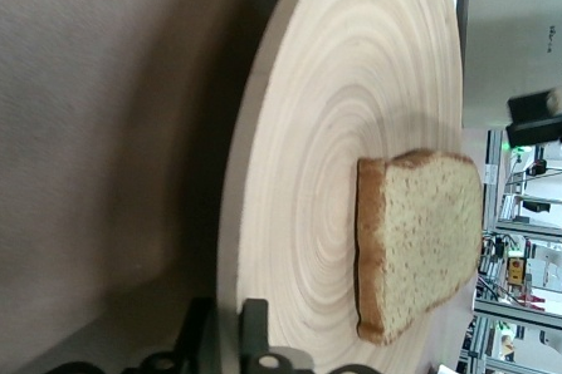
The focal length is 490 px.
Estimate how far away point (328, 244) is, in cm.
26.1
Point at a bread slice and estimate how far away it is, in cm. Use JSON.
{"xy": [420, 200], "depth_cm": 31.1}
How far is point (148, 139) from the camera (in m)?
0.160
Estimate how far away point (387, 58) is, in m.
0.282
